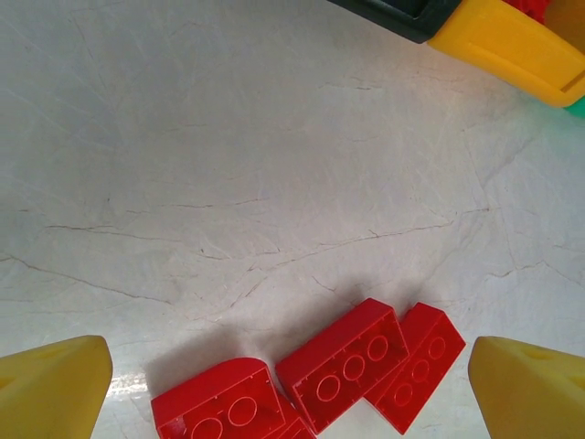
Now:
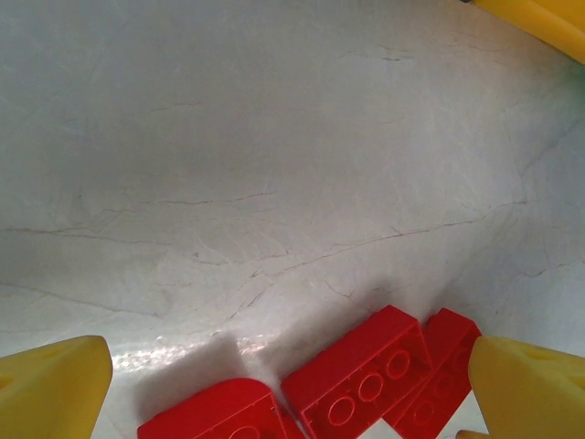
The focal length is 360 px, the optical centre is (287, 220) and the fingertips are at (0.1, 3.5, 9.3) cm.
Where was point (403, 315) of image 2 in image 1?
[381, 305]
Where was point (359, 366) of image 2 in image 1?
[343, 347]
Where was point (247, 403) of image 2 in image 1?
[245, 375]
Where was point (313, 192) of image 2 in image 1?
[300, 199]
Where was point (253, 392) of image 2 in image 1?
[251, 367]
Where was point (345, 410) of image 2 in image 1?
[332, 387]
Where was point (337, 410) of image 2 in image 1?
[325, 387]
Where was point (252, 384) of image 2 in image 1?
[250, 361]
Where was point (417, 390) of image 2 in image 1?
[395, 372]
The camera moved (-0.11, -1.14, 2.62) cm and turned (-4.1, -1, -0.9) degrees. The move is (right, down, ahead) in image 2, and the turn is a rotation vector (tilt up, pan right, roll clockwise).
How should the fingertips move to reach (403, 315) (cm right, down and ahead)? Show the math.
Match in image 1: (381, 305)
Lens distortion: small
With the camera's turn undone = (381, 305) rotated by (4.1, 1, 0.9) degrees = (385, 280)
Disparity in y = 280 − 315 = -35 px
Pixels from centre = 280 − 220 = 60 px
Depth = (focal length × move down − pixels from centre × move ahead) ÷ disparity = (360 × (-1.14) − 60 × 2.62) ÷ (-35) = (-410.4 − 157.2) ÷ (-35) = -567.6 ÷ (-35) = 16.2 cm
Right of the camera = (x − centre x) × depth ÷ focal length = (403 − 287) × 16.2 ÷ 360 = 5.2 cm
Down from the camera = (y − centre y) × depth ÷ focal length = (315 − 220) × 16.2 ÷ 360 = 4.3 cm
Offset = (right, down, depth) − fingertips = (5.2, 4.3, 16.2) − (0.1, 3.5, 9.3) = (5.1, 0.8, 6.9) cm
Between the fingers? no
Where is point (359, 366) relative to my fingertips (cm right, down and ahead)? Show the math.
Match in image 1: (343, 347)
Lens distortion: small
With the camera's turn undone = (343, 347) rotated by (4.1, 1, 0.9) degrees = (346, 320)
Disparity in y = 320 − 366 = -46 px
Pixels from centre = 320 − 220 = 100 px
Depth = (focal length × move down − pixels from centre × move ahead) ÷ disparity = (360 × (-1.14) − 100 × 2.62) ÷ (-46) = (-410.4 − 262) ÷ (-46) = -672.4 ÷ (-46) = 14.6 cm
Right of the camera = (x − centre x) × depth ÷ focal length = (359 − 287) × 14.6 ÷ 360 = 2.9 cm
Down from the camera = (y − centre y) × depth ÷ focal length = (366 − 220) × 14.6 ÷ 360 = 5.9 cm
Offset = (right, down, depth) − fingertips = (2.9, 5.9, 14.6) − (0.1, 3.5, 9.3) = (2.8, 2.4, 5.3) cm
Between the fingers? no
